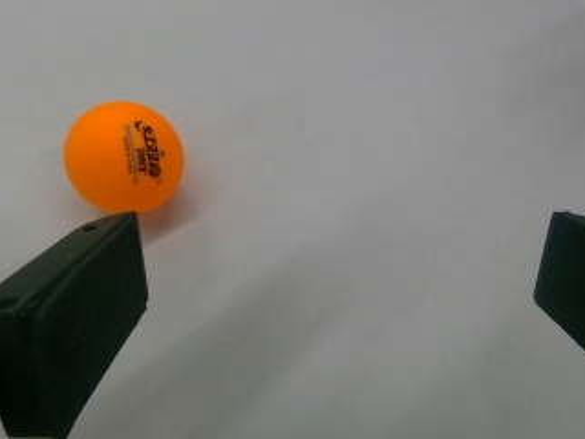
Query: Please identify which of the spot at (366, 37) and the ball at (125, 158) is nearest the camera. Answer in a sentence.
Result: Of the spot at (366, 37) and the ball at (125, 158), the lower depth value goes to the ball at (125, 158).
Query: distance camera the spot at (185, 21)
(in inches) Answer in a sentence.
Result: The spot at (185, 21) lies at roughly 8.5 in from the camera.
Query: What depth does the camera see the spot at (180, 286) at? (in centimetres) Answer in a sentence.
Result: Along the camera's viewing axis, the spot at (180, 286) is 14.5 cm out.
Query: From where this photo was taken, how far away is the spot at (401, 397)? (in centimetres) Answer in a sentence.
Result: The spot at (401, 397) is at a depth of 13.5 cm.
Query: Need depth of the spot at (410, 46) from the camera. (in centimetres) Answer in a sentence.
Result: The camera is separated from the spot at (410, 46) by 23.1 cm.
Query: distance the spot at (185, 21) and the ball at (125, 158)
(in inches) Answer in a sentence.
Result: Taking depth into account, the spot at (185, 21) and the ball at (125, 158) are 4.9 in apart.
